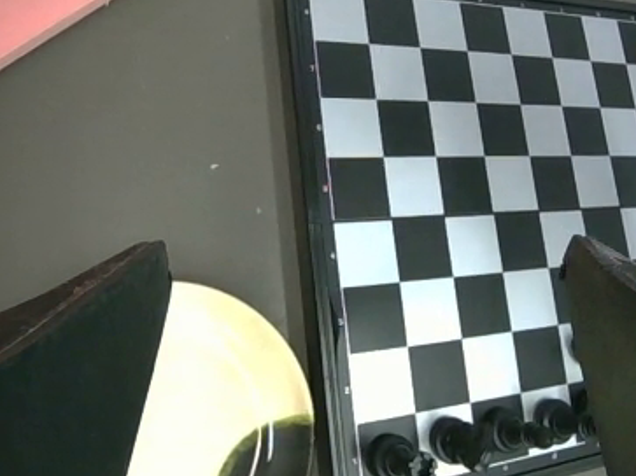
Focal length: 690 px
Prompt: How far from the camera would you say pixel (374, 84) is? Answer in mm. Roughly is fine. Just the number.
Response: 401

Prompt: How far from the camera would you say pixel (151, 53) is? Answer in mm. Roughly is fine. Just the number.
Response: 374

Prompt: How far from the camera would you say pixel (109, 2) is? Answer in mm. Roughly is fine. Just the number.
Response: 362

Prompt: How far from the camera would you say pixel (409, 270) is? Answer in mm. Roughly is fine. Just the number.
Response: 390

